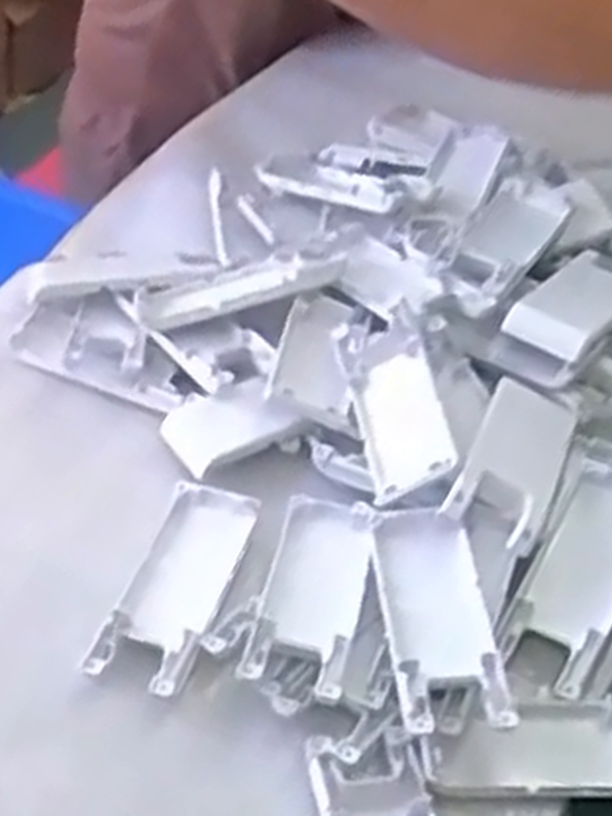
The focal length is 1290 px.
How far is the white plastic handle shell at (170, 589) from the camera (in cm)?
53.1
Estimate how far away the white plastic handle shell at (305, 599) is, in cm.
52.0
